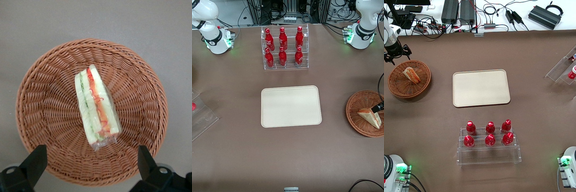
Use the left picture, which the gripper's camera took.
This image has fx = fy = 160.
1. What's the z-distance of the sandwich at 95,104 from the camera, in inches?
About 9.6 in.
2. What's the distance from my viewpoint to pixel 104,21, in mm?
The camera is 320 mm from pixel 104,21.
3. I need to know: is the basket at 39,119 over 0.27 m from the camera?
Yes
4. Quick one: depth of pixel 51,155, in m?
Its depth is about 0.338 m.
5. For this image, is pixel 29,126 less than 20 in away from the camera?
Yes
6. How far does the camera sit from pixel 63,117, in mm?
Somewhere near 344 mm.
